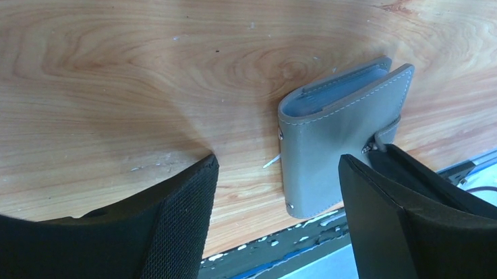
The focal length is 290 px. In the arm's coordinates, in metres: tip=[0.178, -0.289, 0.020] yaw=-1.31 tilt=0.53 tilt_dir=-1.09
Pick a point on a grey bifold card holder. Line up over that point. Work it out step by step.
Grey bifold card holder: at (338, 113)
Going straight down, the gripper lands at: (263, 137)
Error right in the picture ≈ 0.031 m
Error up in the picture ≈ 0.021 m
Picture right, in the arm's axes = (cos(yaw), sin(yaw)) = (cos(-1.31), sin(-1.31)) = (0.258, -0.966)
Picture up, in the arm's axes = (-sin(yaw), cos(yaw)) = (0.966, 0.258)
Move = error right * picture right + error up * picture up = 0.031 * (0.258, -0.966) + 0.021 * (0.966, 0.258) = (0.028, -0.025) m
Goal = tip + move = (0.178, -0.289) + (0.028, -0.025) = (0.206, -0.314) m
Length of the move = sqrt(0.028^2 + (-0.025)^2) = 0.038 m
Lined up before moving (within 0.02 m)? 0.038 >= 0.02, so no
